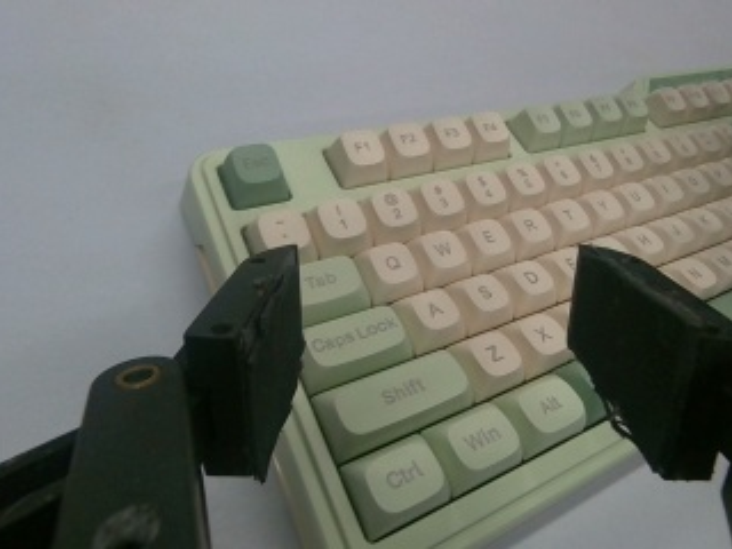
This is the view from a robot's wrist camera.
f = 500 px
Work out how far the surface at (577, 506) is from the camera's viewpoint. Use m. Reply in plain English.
The scene depth at the surface at (577, 506) is 0.146 m.

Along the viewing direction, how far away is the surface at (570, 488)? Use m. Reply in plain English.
From the lens, the surface at (570, 488) is about 0.130 m away.

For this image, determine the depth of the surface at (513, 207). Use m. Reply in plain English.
Along the camera's viewing axis, the surface at (513, 207) is 0.182 m out.

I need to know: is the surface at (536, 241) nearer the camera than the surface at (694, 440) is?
No.

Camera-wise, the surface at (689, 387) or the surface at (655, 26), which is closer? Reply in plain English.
Comparing the surface at (689, 387) with the surface at (655, 26), the nearer to the camera is the surface at (689, 387).

